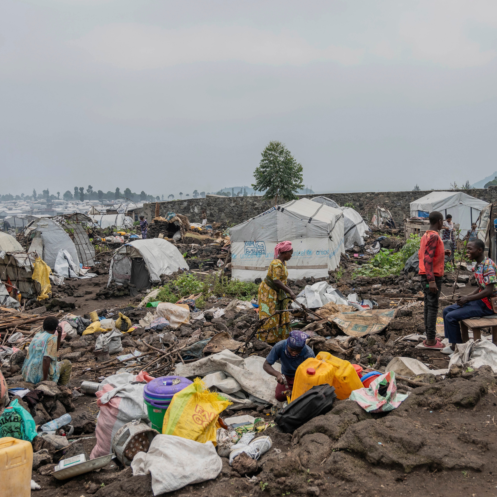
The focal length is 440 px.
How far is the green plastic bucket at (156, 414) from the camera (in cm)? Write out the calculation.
Edges: (146, 400), (161, 432)
Real span ≈ 31.8 cm
Span in the image = √((161 − 146)² + (432 − 400)²) = 35 px
Depth = focal length × real span / span in the image = 440 × 31.8 / 35 = 399.8 cm
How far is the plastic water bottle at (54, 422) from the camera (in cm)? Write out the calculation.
Edges: (42, 431), (71, 416)
Real span ≈ 34.0 cm
Span in the image = √((71 − 42)² + (431 − 416)²) = 33 px
Depth = focal length × real span / span in the image = 440 × 34.0 / 33 = 453.3 cm
